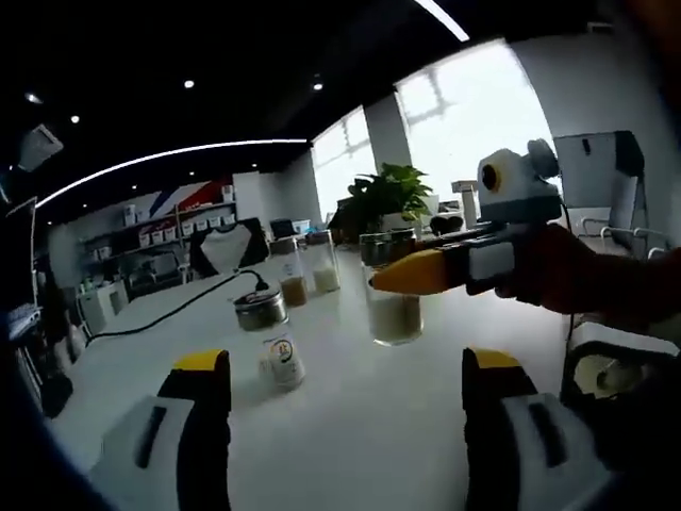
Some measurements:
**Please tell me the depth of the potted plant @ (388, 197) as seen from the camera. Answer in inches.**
36.5 in

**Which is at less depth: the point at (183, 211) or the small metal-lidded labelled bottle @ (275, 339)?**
The small metal-lidded labelled bottle @ (275, 339)

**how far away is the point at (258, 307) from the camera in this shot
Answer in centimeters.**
16.0 cm

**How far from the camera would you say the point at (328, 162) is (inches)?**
153.1 in

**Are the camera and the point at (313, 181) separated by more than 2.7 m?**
Yes

